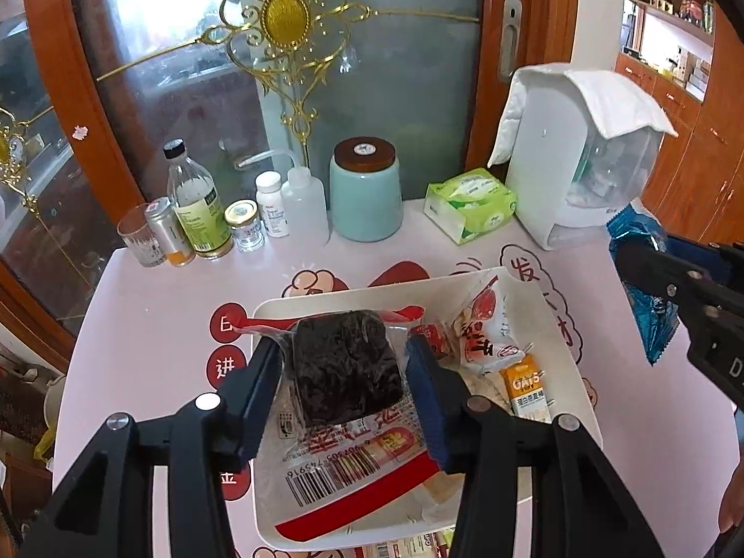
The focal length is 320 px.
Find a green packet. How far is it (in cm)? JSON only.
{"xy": [473, 203], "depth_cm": 44.6}
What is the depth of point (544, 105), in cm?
33.7
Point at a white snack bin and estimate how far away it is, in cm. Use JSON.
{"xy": [533, 323], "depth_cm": 31.4}
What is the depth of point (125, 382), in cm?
35.2
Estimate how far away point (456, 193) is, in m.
0.46
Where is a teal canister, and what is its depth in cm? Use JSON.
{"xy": [365, 178], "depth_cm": 41.0}
